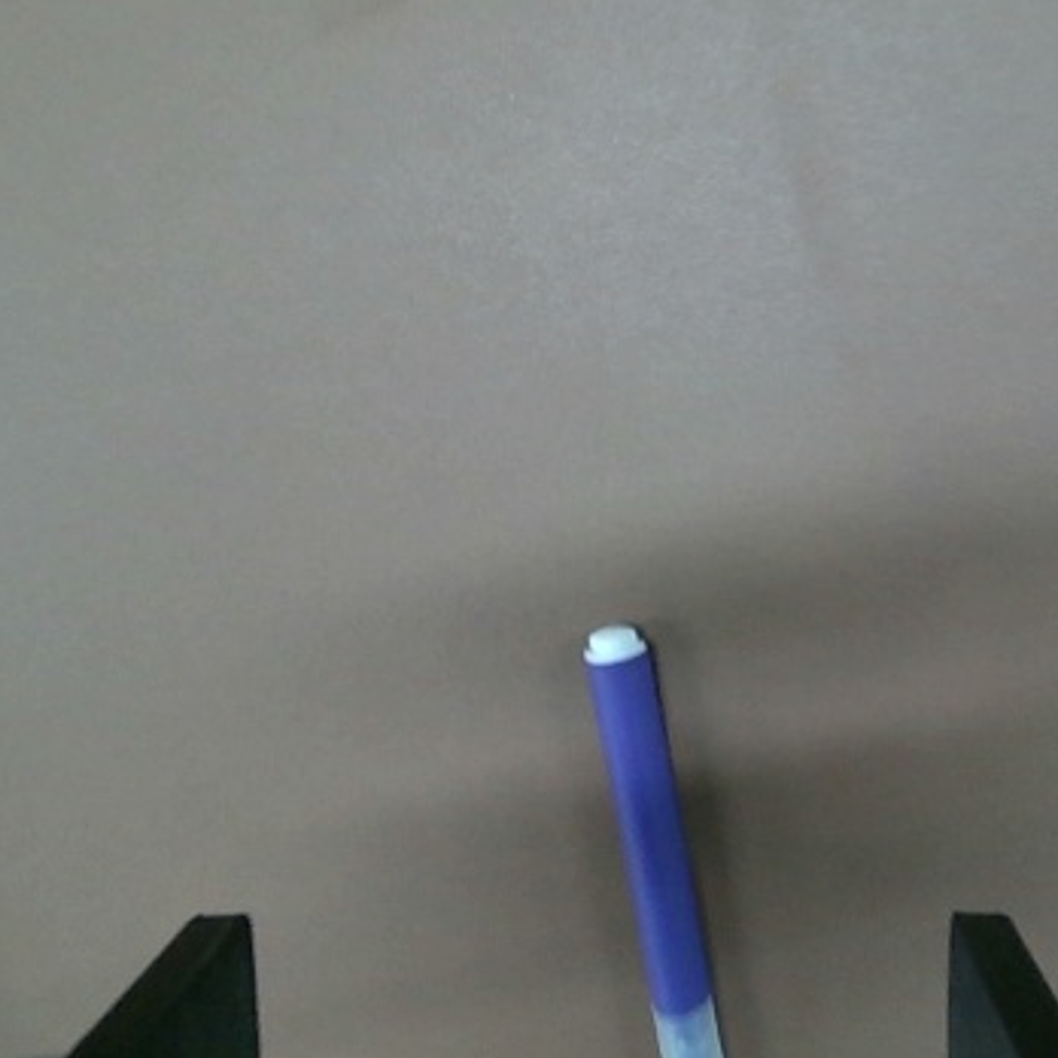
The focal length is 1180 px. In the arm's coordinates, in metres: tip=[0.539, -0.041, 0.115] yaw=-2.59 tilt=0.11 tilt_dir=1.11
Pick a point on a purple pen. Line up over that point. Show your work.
Purple pen: pixel (658, 883)
Spot straight below the gripper: (683, 675)
Offset right in the image ≈ -0.006 m
Offset up in the image ≈ -0.049 m
Image right, in the arm's axes = (cos(yaw), sin(yaw)) = (cos(-2.59), sin(-2.59)) = (-0.852, -0.524)
Image up, in the arm's axes = (-sin(yaw), cos(yaw)) = (0.524, -0.852)
Move = offset right · image right + offset up · image up = -0.006 · (-0.852, -0.524) + (-0.049) · (0.524, -0.852) = (-0.021, 0.045) m
New position = tip + move = (0.539, -0.041) + (-0.021, 0.045) = (0.518, 0.004) m
Distance to move = √((-0.021)² + 0.045²) = 0.050 m
Lined up before the move (within 0.02 m)? 0.050 ≥ 0.02, so no
